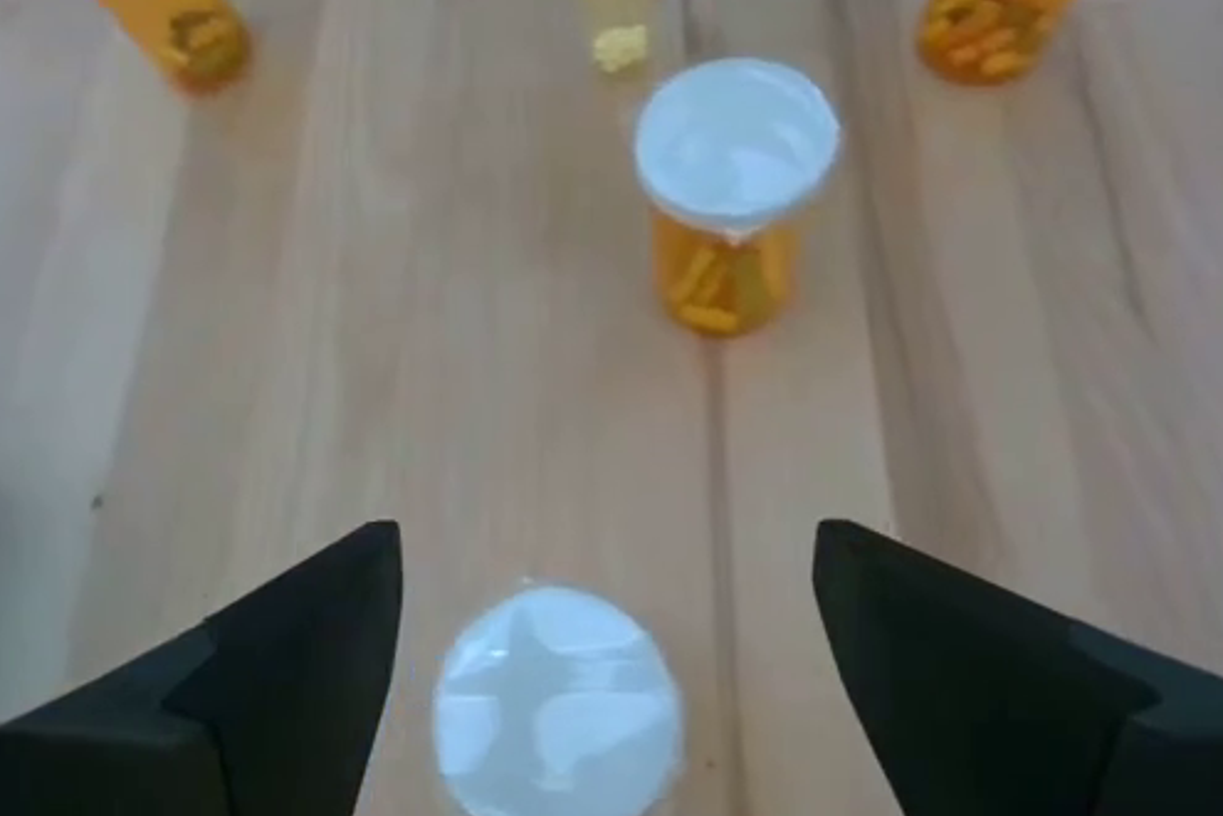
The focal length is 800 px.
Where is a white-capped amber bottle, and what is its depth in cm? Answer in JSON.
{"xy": [739, 129], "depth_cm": 18.0}
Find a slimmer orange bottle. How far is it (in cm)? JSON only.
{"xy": [996, 6], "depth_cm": 22.7}
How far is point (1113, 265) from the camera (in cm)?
22.2
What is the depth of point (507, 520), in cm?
22.5
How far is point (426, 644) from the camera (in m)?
0.216
